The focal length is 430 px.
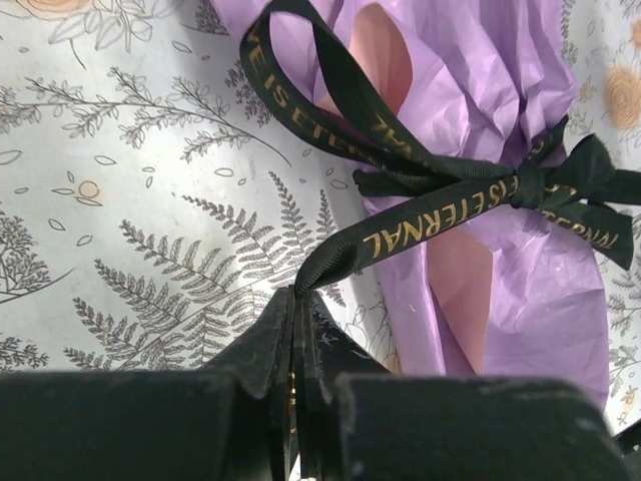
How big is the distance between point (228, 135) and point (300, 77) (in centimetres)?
4.4

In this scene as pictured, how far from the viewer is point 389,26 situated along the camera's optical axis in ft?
0.64

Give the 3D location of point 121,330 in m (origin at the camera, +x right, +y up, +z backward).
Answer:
(-0.086, -0.039, -0.182)

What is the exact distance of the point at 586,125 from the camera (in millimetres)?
304

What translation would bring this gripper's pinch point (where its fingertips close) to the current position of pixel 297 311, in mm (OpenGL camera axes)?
(1, 1, 33)

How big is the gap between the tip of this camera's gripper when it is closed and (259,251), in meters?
0.06

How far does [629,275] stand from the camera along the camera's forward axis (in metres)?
0.32

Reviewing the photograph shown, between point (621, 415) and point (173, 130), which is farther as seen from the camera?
point (621, 415)

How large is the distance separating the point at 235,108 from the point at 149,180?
53 mm

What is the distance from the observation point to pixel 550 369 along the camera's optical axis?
0.759ft

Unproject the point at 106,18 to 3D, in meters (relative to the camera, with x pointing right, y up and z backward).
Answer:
(-0.092, 0.095, -0.181)

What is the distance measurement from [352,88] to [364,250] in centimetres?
7.2

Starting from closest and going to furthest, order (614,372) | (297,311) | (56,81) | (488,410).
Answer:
(488,410) < (297,311) < (56,81) < (614,372)

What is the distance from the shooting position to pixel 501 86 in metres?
0.23

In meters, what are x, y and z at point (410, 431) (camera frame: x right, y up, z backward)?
(0.006, -0.013, -0.030)

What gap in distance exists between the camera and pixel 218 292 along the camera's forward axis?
0.20 meters

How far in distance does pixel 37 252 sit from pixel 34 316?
2.6 centimetres

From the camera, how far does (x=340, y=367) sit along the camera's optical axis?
0.08 m

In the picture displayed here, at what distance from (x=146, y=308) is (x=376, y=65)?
0.488 feet

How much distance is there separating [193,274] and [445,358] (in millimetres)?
128

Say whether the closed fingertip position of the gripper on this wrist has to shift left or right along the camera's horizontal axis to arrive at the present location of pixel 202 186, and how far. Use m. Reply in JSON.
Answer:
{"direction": "left", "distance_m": 0.047}

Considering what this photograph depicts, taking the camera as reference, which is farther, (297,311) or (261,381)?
(297,311)

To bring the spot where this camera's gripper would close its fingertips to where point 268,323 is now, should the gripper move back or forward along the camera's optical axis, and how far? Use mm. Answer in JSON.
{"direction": "back", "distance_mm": 44}

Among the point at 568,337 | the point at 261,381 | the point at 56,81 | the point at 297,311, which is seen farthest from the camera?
the point at 568,337

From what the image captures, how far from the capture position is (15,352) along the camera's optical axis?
0.17 metres

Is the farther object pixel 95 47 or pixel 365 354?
pixel 95 47

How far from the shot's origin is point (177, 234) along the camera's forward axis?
0.19 metres
